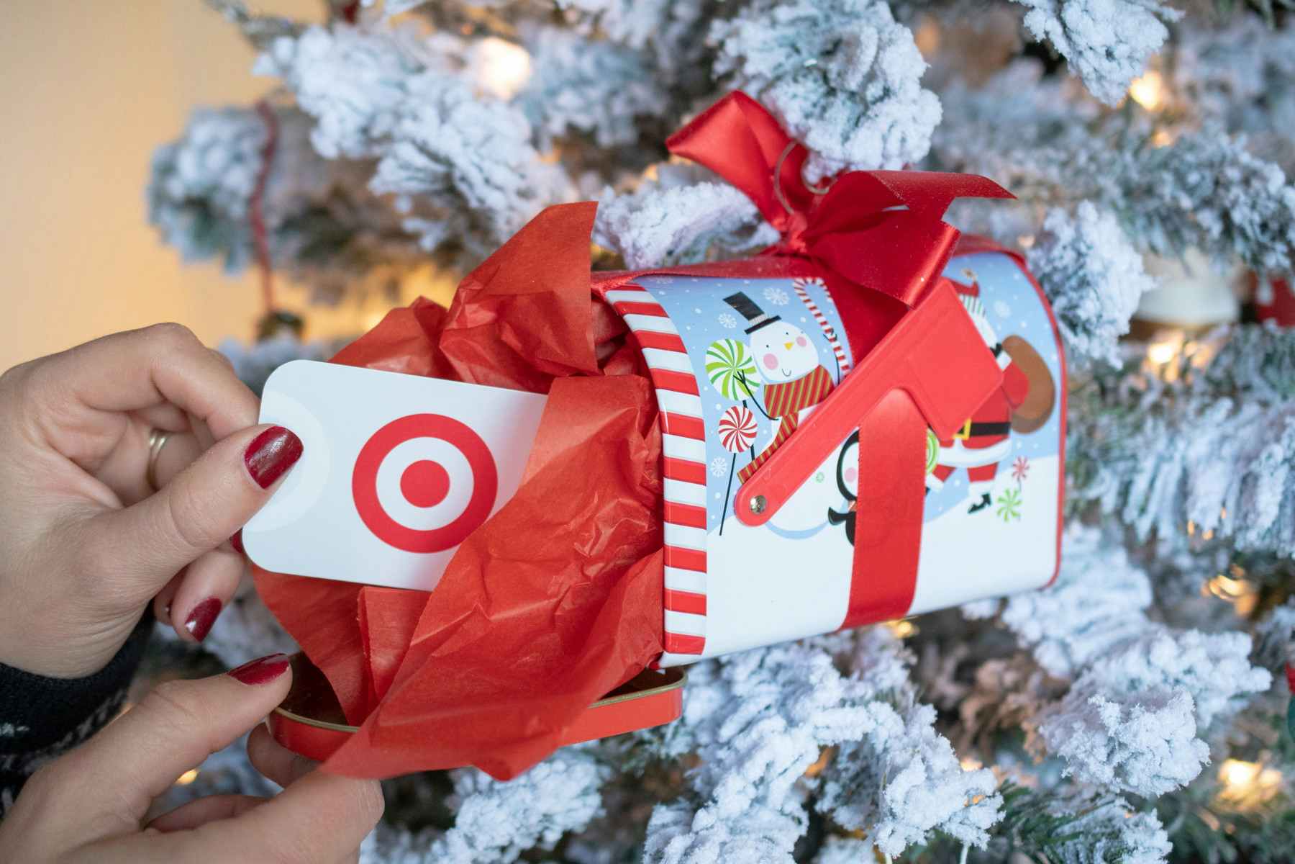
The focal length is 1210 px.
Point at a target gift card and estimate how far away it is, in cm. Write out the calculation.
Pixel: (386, 471)
Opposite edges: (244, 528), (539, 420)
Apparent span = √((539 - 244)² + (528 - 420)²) = 314 px
Actual span ≈ 7.9 cm
Depth = focal length · actual span / apparent span = 1210 · 7.9 / 314 = 30.4 cm
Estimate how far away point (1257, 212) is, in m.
0.36
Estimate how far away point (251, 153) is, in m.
0.42
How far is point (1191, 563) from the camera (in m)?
0.40
